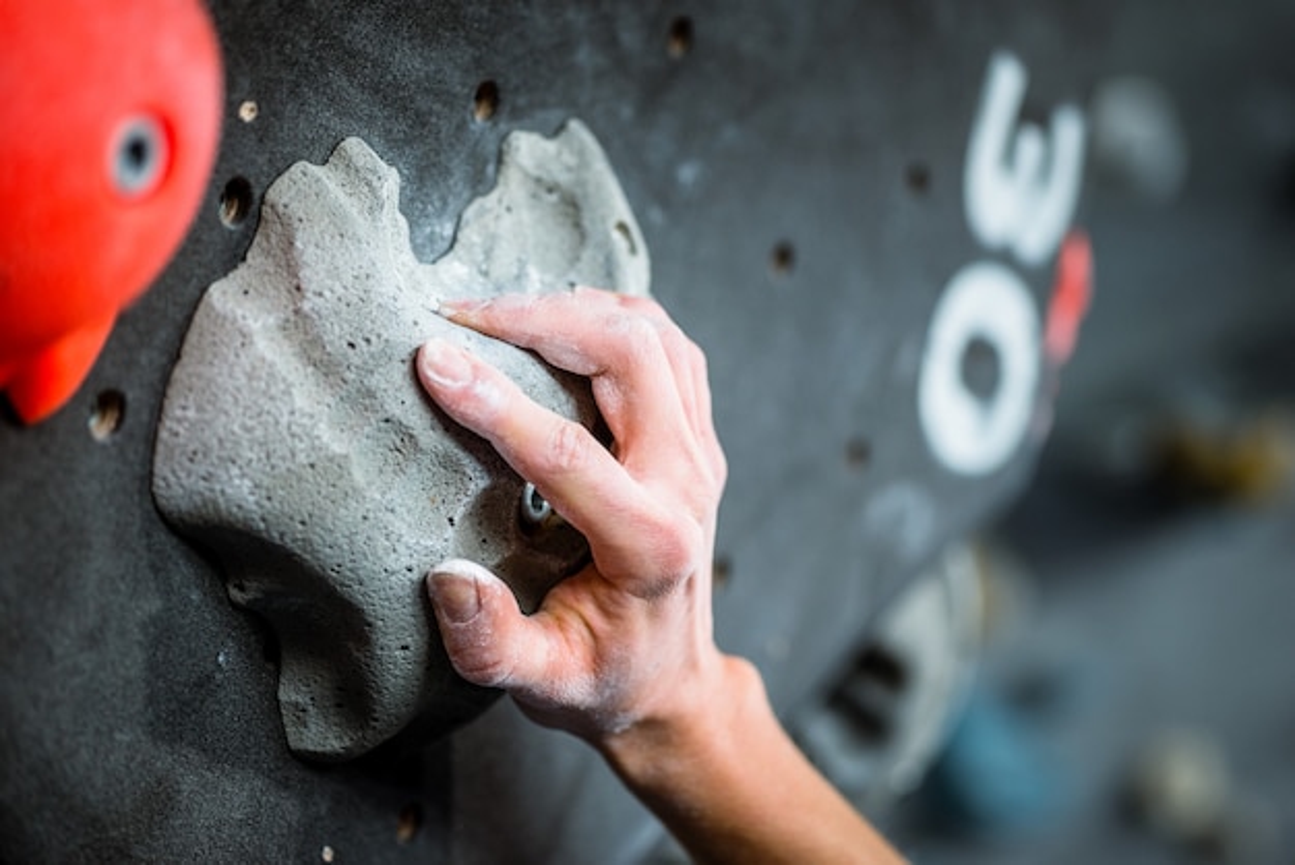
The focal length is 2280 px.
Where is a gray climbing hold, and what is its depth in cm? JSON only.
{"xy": [365, 425], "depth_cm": 76.7}
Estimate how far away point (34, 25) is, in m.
0.652
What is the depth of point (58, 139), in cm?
66.1
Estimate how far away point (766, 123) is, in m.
0.987
